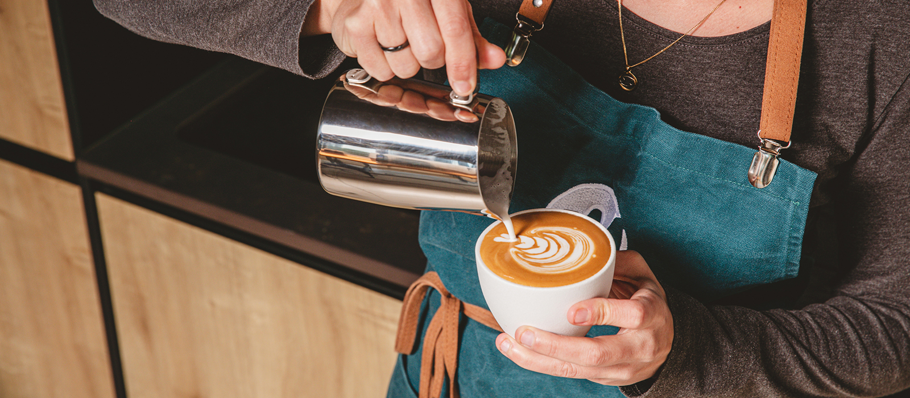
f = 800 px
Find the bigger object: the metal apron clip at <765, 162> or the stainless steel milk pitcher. Judging true size, the larger of the metal apron clip at <765, 162> and the stainless steel milk pitcher is the stainless steel milk pitcher.
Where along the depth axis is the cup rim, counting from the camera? The cup rim has a depth from the camera of 0.504 m.
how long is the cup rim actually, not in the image The object referred to as the cup rim is roughly 0.092 m long.
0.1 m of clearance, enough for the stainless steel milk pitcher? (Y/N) Y
